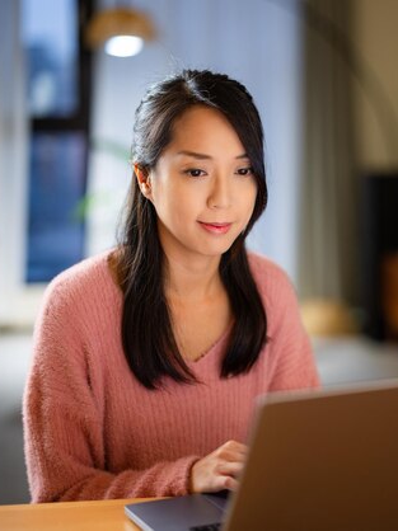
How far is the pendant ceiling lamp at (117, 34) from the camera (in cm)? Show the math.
Endpoints: (85, 31), (157, 31)
True size ≈ 31.3 cm
Size in pixels = 157 - 85 = 72 px
Focal length ≈ 950 px
Distance from the camera = focal length · true size / size in pixels = 950 · 31.3 / 72 = 413.0 cm
